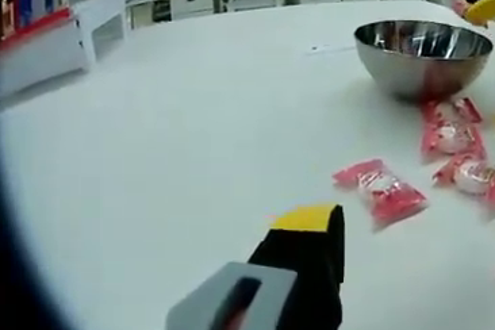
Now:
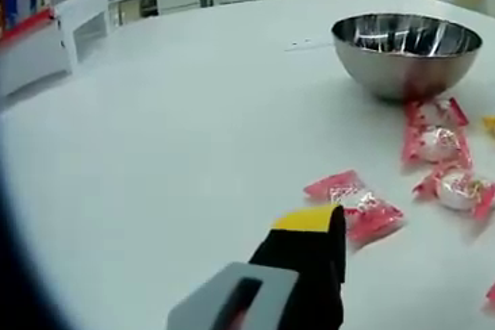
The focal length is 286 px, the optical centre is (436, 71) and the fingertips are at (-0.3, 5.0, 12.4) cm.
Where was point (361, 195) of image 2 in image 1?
[387, 180]
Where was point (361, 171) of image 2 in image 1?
[386, 159]
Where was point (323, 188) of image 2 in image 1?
[351, 174]
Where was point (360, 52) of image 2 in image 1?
[381, 54]
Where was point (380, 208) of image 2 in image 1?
[405, 192]
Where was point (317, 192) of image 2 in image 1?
[345, 178]
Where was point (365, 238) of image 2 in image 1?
[391, 218]
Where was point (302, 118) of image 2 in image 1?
[326, 115]
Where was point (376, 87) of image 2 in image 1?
[396, 86]
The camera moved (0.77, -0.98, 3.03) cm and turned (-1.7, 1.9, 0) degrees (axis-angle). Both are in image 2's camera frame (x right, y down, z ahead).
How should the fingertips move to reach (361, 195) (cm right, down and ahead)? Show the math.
Match in image 1: (387, 180)
Lens distortion: too large to triangulate
Estimated depth ~ 20.1 cm
Right of the camera ~ -5.8 cm
Down from the camera ~ 9.6 cm
Offset = (right, down, depth) - fingertips = (-5.8, 9.6, 20.1) - (-0.3, 5.0, 12.4) = (-5.5, 4.6, 7.7) cm
Between the fingers? no
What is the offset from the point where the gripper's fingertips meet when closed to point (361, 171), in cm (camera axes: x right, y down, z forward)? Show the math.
Match in image 1: (386, 159)
Lens distortion: too large to triangulate
Estimated depth ~ 24.8 cm
Right of the camera ~ -7.0 cm
Down from the camera ~ 9.3 cm
Offset = (right, down, depth) - fingertips = (-7.0, 9.3, 24.8) - (-0.3, 5.0, 12.4) = (-6.7, 4.3, 12.4) cm
Between the fingers? no
